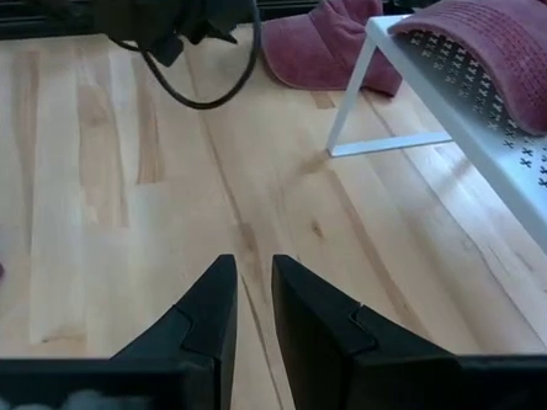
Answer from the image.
Question: In this image, is point (410, 310) over 58 centimetres away from the camera?
(A) Yes
(B) No
Answer: (B)

Question: At what distance from the camera does point (428, 147) appear?
(A) 49.2 centimetres
(B) 24.4 centimetres
(C) 99.2 centimetres
Answer: (A)

Question: How far apart, point to point, are point (446, 347) and point (410, 310)?
(A) 3.8 centimetres
(B) 0.9 centimetres
(C) 2.4 centimetres
(D) 1.5 centimetres
Answer: (A)

Question: Check: point (85, 209) nearer than 85 centimetres to camera?
(A) Yes
(B) No
Answer: (A)

Question: Tell me how far into the scene point (131, 182) sits, measured from the camera.
(A) 38.8 centimetres
(B) 18.4 centimetres
Answer: (A)

Question: In this picture, how far from the camera is point (446, 347)?
(A) 50.9 centimetres
(B) 111.9 centimetres
(C) 75.5 centimetres
(D) 34.3 centimetres
Answer: (D)

Question: Where along the depth axis is point (408, 56), counting from the camera?
(A) 16.8 centimetres
(B) 9.1 centimetres
(C) 4.9 centimetres
(D) 30.9 centimetres
Answer: (D)

Question: Next, the distance between point (333, 180) and point (131, 182).
(A) 12.0 centimetres
(B) 20.9 centimetres
Answer: (B)

